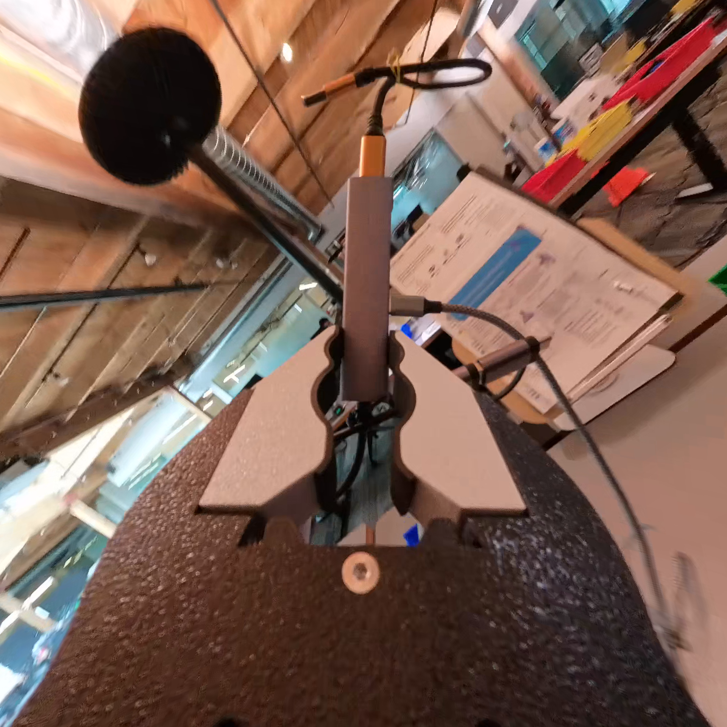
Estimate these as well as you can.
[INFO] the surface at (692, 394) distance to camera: 0.48 m
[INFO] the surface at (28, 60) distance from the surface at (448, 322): 2.25 m
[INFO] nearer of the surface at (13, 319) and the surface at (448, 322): the surface at (448, 322)
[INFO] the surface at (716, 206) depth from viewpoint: 1.82 m
